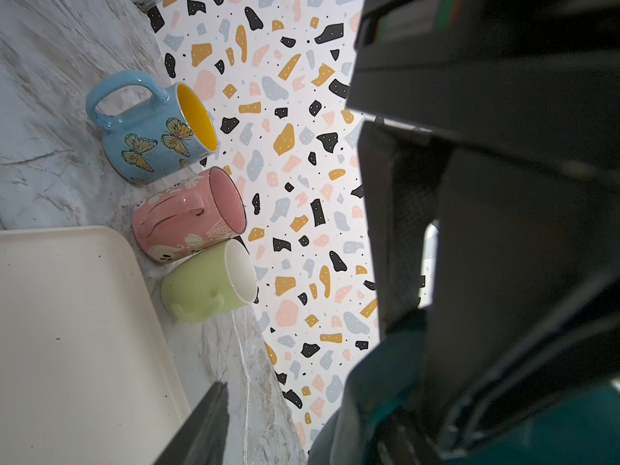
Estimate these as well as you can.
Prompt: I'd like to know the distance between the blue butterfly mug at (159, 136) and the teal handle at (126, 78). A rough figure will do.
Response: 59 mm.

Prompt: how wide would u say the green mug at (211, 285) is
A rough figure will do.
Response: 75 mm.

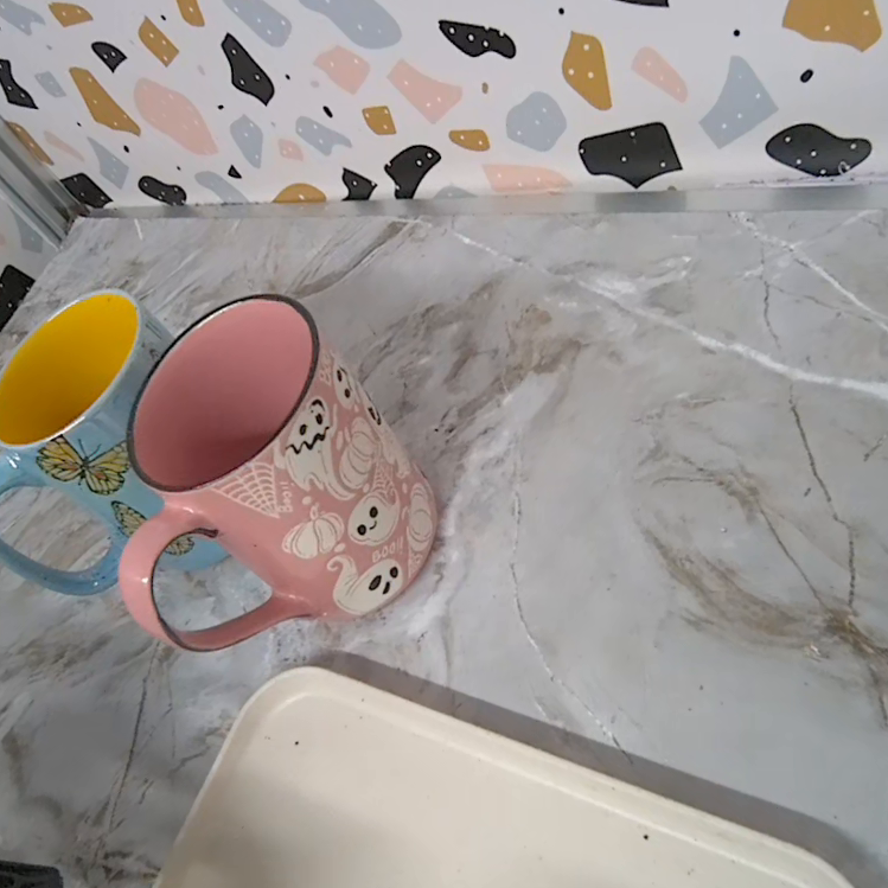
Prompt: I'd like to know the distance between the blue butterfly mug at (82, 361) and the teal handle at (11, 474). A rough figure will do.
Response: 65 mm.

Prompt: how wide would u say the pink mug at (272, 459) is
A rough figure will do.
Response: 113 mm.

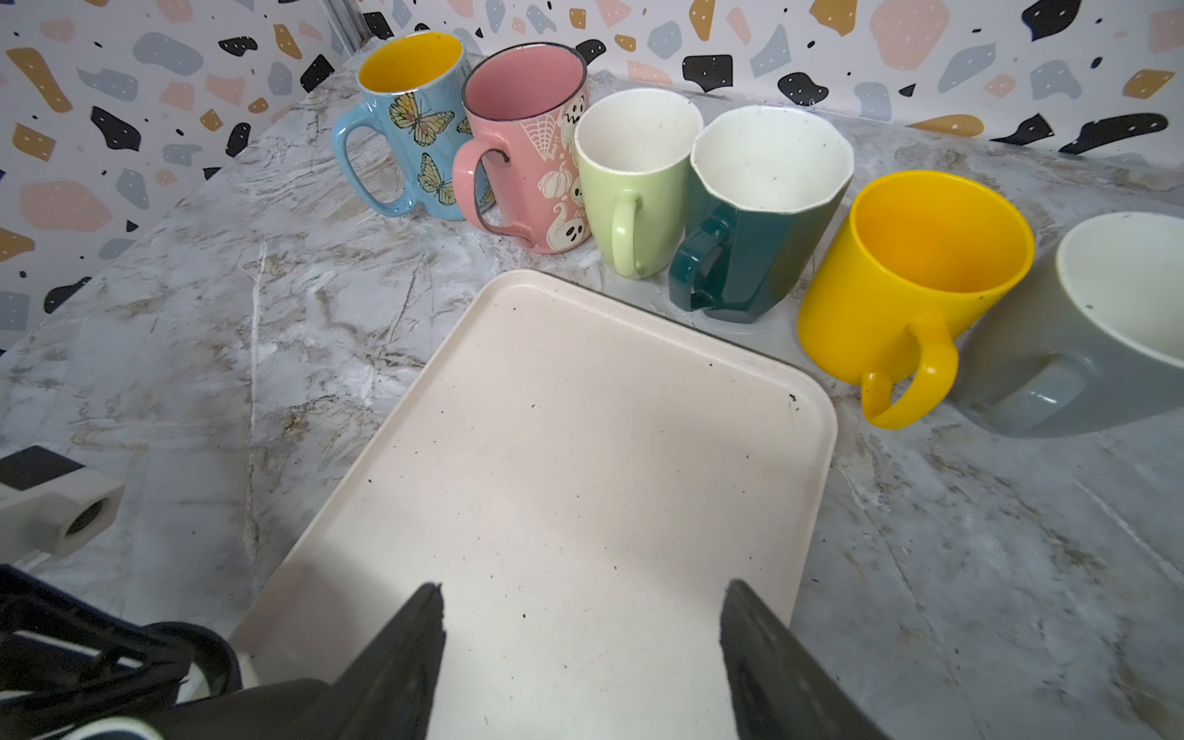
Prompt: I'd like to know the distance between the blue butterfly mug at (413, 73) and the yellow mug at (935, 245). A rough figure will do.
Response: 402 mm.

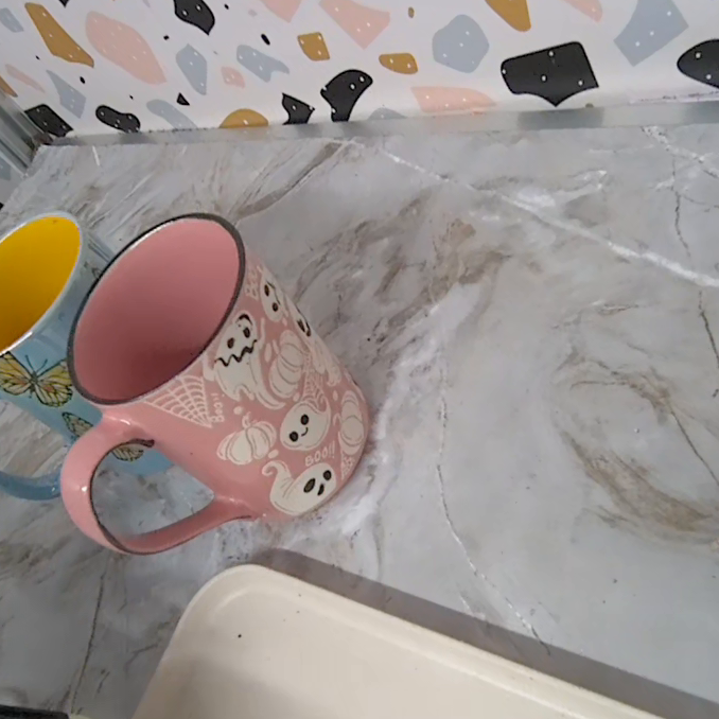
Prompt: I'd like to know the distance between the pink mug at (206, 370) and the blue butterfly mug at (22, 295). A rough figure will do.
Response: 176 mm.

